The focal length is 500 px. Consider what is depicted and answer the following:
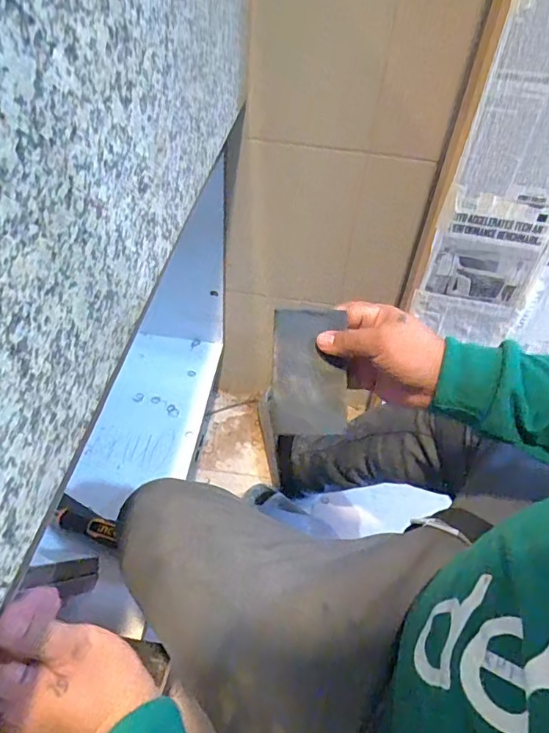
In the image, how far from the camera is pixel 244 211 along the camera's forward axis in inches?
34.78

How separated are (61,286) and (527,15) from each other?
582mm

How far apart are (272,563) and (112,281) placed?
0.896ft

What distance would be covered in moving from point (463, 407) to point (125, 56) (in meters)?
0.34

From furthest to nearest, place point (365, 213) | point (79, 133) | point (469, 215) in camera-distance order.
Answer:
point (365, 213) → point (469, 215) → point (79, 133)

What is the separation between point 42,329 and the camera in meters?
0.22

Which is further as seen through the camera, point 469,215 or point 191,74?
point 469,215

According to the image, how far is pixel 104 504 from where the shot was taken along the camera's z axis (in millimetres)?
783

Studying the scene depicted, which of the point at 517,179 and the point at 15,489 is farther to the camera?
the point at 517,179

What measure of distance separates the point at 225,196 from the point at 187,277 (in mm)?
194

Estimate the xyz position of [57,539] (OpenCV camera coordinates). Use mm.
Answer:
(-314, 251, 723)

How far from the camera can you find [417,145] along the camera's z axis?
2.467 ft

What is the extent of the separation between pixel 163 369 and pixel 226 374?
180mm

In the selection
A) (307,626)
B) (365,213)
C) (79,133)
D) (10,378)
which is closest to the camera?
(10,378)

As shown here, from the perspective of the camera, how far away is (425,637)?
0.30 metres

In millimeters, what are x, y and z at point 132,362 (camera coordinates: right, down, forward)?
(-282, -8, 990)

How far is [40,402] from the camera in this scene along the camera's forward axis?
22.7 cm

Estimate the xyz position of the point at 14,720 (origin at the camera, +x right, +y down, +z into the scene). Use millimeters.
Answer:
(-149, 203, 285)

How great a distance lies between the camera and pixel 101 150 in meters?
0.26

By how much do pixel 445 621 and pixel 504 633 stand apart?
47mm

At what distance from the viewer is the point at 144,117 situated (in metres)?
0.32

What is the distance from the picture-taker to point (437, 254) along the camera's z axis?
74.7 cm

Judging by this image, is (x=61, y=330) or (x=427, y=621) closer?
(x=61, y=330)
